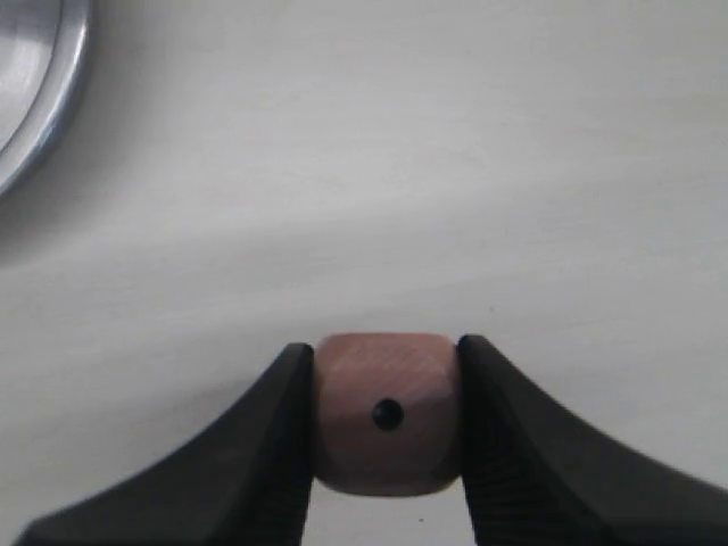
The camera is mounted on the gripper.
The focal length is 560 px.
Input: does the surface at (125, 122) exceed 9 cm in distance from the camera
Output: Yes
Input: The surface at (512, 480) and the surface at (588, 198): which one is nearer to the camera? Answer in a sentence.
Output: That's the surface at (512, 480).
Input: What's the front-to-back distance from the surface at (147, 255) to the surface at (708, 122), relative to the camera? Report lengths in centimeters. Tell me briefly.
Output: About 3.1 cm.
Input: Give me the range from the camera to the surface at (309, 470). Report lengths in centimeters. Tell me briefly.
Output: Estimated at 10.7 cm.
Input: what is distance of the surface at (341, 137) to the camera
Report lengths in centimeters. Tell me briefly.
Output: Looks like 21.2 cm.
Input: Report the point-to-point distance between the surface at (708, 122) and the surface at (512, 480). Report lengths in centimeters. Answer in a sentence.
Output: I'd say 21.5 cm.
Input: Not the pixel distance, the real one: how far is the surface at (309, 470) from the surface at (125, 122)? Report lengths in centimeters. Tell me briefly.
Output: Roughly 14.8 cm in a straight line.
